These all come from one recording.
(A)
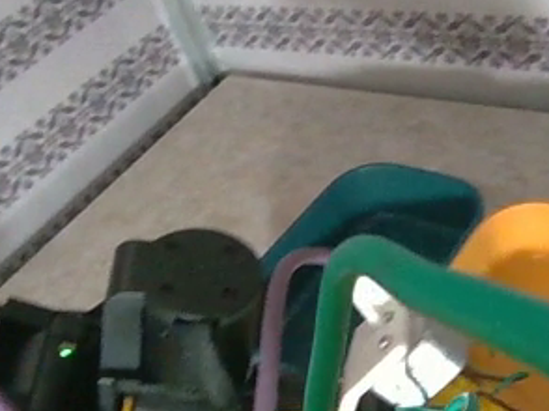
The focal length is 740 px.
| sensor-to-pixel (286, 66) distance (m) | 1.056 |
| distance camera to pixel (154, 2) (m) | 1.070 |
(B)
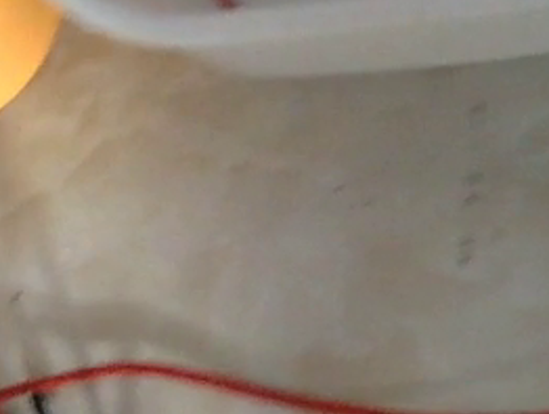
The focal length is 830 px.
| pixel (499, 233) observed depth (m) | 0.192 |
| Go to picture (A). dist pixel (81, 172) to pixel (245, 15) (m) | 0.319 |
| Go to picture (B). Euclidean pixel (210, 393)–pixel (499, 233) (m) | 0.079 |
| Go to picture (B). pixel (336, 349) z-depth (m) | 0.198 |
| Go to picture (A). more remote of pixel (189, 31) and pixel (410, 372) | pixel (189, 31) |
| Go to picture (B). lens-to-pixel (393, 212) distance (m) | 0.199 |
